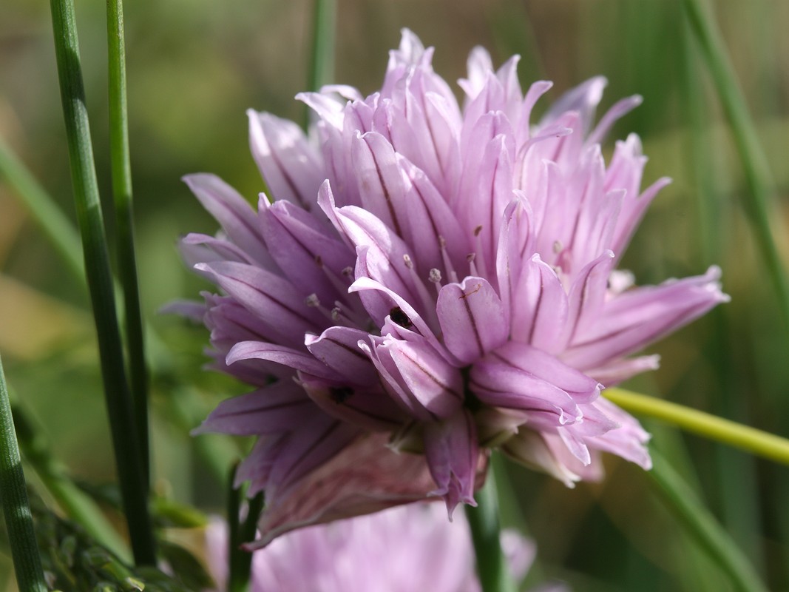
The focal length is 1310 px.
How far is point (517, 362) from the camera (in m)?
0.07
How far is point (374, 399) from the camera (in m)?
0.07
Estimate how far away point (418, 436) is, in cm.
7.5
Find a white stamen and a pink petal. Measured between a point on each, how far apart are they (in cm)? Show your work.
White stamen: at (447, 260), depth ≈ 7.6 cm
Pink petal: at (644, 317), depth ≈ 7.8 cm
Offset in the image plane ≈ 1.2 cm
Depth offset = 7.8 − 7.6 = 0.2 cm
Distance = √(offset in the image plane² + depth offset²) = √(1.2² + 0.2²) = 1.2 cm
